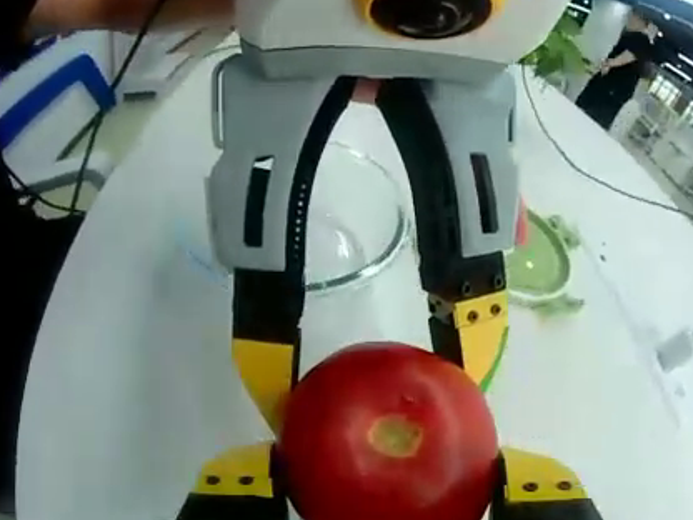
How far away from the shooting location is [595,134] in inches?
32.16

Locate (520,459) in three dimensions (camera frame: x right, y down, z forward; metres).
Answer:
(0.049, 0.059, 0.082)

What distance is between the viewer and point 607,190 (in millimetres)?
528

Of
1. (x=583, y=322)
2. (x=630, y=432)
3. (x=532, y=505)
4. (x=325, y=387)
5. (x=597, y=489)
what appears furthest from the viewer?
(x=583, y=322)

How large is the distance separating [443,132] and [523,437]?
212 millimetres

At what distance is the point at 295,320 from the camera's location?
0.109 metres

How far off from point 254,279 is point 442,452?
7.3 cm

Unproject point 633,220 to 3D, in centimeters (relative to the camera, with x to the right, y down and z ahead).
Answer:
(50.7, -8.2, 47.5)

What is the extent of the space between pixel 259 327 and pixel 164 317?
162 mm

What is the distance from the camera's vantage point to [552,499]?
5.9 cm

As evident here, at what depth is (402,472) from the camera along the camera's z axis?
0.249 feet

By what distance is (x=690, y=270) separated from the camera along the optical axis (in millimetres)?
415

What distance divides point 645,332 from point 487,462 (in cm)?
36.5

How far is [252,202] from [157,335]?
0.172 metres

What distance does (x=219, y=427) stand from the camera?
0.185 meters

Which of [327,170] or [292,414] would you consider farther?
[327,170]

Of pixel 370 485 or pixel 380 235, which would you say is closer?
pixel 370 485

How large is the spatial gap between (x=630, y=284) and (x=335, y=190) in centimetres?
38.5

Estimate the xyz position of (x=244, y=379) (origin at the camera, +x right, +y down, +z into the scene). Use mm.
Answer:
(-35, 39, 110)

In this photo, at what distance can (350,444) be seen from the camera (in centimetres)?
8.1

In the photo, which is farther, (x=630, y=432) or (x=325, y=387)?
(x=630, y=432)

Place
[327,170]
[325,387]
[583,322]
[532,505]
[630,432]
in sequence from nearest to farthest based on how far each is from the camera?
[532,505]
[325,387]
[630,432]
[583,322]
[327,170]

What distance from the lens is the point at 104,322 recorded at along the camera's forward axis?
0.215m
